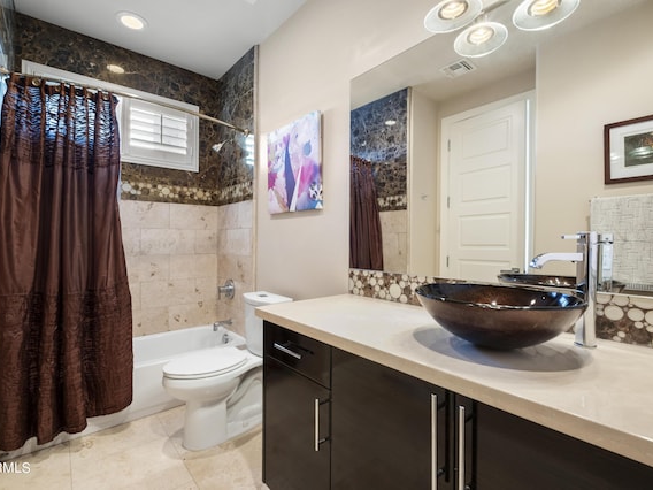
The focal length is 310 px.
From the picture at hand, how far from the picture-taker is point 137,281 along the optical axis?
2.53 meters

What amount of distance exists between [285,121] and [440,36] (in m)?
1.13

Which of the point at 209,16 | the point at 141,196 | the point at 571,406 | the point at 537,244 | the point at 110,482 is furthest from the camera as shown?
the point at 141,196

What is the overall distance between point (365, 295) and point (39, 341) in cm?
182

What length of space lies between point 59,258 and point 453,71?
2252 mm

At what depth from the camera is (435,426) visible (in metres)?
0.77

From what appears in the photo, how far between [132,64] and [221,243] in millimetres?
1638

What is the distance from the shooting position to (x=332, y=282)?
181cm

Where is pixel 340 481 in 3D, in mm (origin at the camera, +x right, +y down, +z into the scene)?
(45, 782, 1032)

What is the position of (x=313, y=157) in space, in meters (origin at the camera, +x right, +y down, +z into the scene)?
(-0.08, -0.53, 1.86)

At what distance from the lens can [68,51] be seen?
224 centimetres

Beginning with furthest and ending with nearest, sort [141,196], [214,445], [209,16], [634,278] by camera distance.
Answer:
1. [141,196]
2. [209,16]
3. [214,445]
4. [634,278]

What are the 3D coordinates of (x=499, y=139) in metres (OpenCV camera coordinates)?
(0.65, -0.40, 1.20)

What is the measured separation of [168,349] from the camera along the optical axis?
2549mm

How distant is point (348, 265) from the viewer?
67.5 inches

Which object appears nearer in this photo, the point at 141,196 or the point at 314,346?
the point at 314,346

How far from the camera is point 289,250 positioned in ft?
6.89

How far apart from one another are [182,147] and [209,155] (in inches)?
10.3

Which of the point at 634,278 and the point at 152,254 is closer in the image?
the point at 634,278

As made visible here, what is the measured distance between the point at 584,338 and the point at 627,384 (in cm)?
25

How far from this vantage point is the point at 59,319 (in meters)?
1.74

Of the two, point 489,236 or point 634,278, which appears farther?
point 489,236

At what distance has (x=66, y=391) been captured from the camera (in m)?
1.70
